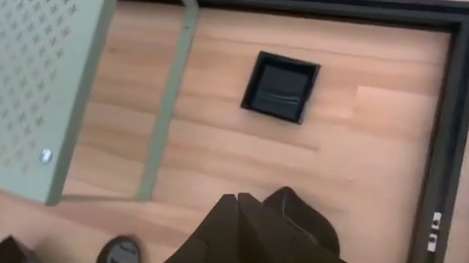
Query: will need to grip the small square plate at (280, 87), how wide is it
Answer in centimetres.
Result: Roughly 5.9 centimetres.
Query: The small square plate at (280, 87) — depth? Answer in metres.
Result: Roughly 0.319 metres.
